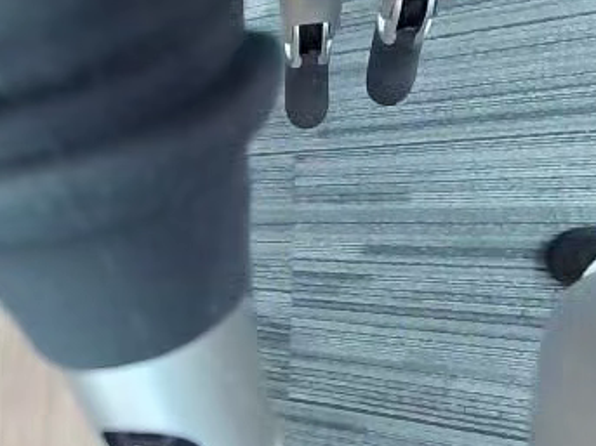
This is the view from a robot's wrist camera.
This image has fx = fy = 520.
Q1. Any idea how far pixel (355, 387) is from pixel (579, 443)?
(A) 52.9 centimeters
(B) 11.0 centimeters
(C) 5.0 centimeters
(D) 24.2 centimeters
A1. A

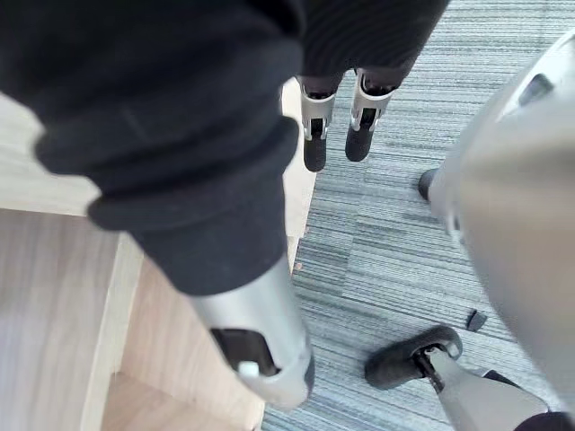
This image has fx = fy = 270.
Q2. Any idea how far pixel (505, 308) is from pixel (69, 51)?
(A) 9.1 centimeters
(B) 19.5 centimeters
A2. B

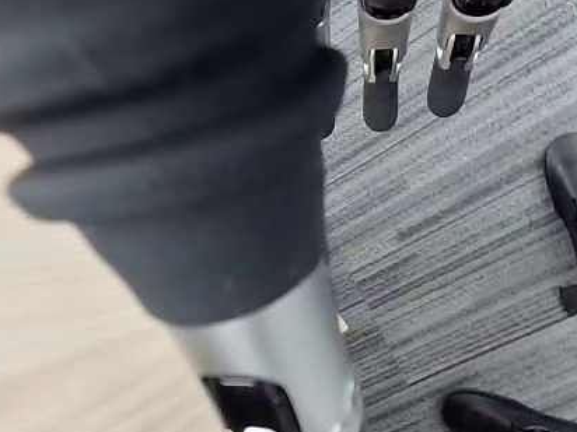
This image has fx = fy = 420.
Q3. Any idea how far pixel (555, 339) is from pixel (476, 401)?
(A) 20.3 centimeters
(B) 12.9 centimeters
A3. B

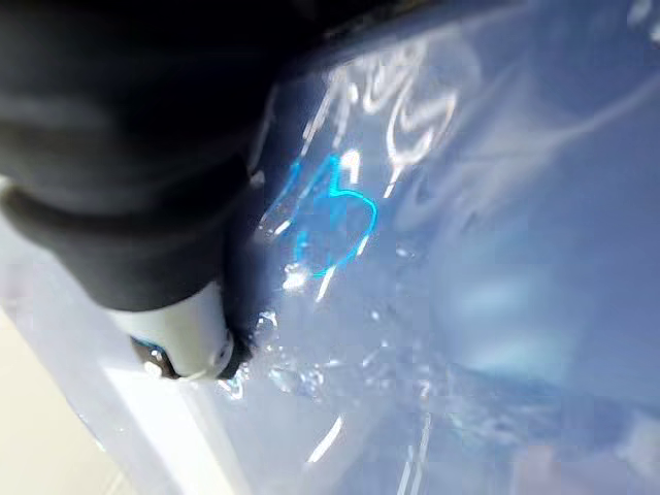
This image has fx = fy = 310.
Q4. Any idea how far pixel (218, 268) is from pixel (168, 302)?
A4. 1.4 centimeters

